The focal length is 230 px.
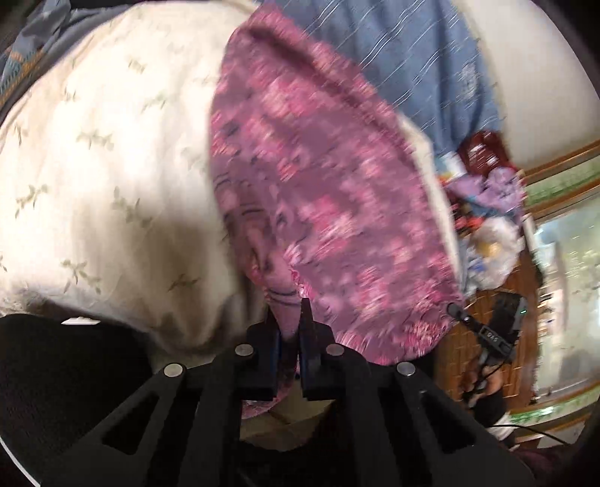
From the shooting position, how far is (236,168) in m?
0.14

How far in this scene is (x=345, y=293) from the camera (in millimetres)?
198

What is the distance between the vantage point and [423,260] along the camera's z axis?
0.31 metres

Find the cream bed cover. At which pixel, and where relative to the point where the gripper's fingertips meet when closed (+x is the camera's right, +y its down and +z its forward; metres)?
(105,157), offset (-0.119, -0.092, -0.026)

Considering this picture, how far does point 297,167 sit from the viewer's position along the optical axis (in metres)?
0.18

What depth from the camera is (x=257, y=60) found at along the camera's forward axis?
0.17m

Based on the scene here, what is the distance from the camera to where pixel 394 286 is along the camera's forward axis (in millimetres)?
254

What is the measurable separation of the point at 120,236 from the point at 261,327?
0.323ft

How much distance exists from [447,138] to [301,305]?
82.0cm

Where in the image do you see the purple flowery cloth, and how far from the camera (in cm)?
[318, 194], 19.0 cm

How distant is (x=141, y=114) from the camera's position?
11.8 centimetres

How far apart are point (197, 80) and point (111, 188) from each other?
0.12 m

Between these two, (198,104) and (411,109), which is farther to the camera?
(411,109)

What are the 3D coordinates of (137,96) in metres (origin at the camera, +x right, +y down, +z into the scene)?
(-0.114, -0.112, 0.116)

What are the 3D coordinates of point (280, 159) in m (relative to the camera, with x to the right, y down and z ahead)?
(-0.008, -0.067, 0.169)

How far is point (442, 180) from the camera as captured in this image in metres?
0.63

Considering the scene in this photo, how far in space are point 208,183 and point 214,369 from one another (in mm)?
111

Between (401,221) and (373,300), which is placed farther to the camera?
(401,221)

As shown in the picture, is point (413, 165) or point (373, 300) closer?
point (373, 300)
